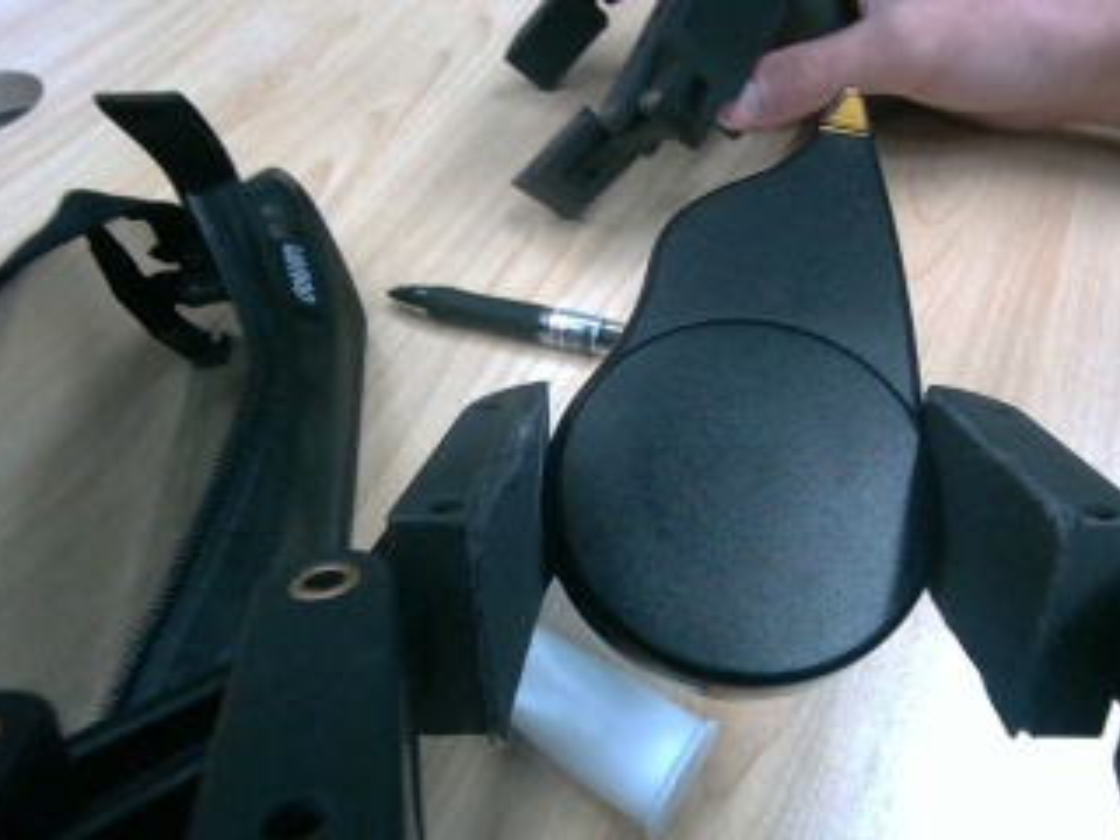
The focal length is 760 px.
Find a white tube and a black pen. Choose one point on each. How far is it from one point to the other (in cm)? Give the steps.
White tube: pixel (631, 743), depth ≈ 15.5 cm
Black pen: pixel (558, 327), depth ≈ 23.3 cm
Offset across the image ≈ 9.8 cm
Depth offset = 23.3 - 15.5 = 7.8 cm
Straight-line distance = sqrt(offset across the image^2 + depth offset^2) = sqrt(9.8^2 + 7.8^2) = 12.5 cm
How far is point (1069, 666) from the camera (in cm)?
7.6
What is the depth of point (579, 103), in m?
0.315
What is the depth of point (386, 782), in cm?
5.0
